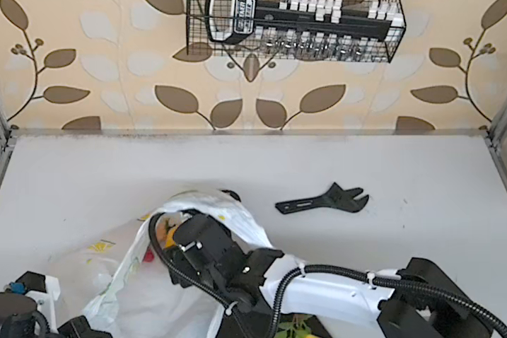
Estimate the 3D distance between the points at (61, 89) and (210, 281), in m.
0.672
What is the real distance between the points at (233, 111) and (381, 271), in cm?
72.3
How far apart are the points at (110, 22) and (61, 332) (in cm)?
66.5
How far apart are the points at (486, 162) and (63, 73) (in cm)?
96.7
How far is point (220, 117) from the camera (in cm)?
123.9
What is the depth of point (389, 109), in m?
1.211
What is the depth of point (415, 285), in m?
0.566
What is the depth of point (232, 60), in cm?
111.3
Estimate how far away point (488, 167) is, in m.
1.178
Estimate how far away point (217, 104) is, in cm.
120.5
